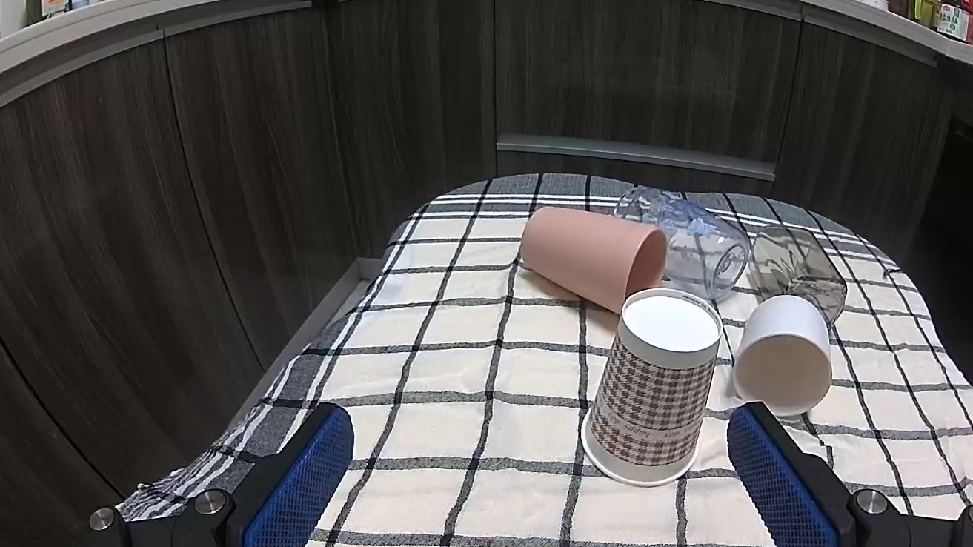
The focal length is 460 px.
- Checking: how far is the pink cup located at [601, 257] from my camera right now (centimetres)?
- 32.9 cm
- Checking: how far is the patterned paper cup located at [642, 428] from my camera right now (centimetres)?
- 21.5 cm
- Checking: how far is the plain white cup located at [782, 361] from my camera right now (centimetres)?
- 25.2 cm
- Is the pink cup located at [601, 257] more than 5 cm wide, edge to edge?
- Yes
- What's the length of the vector from the pink cup located at [601, 257] to the patterned paper cup located at [642, 428] (centimetres)?
- 14.5 cm
- Whats the length of the pink cup located at [601, 257]
(in centimetres)
- 11.9 cm
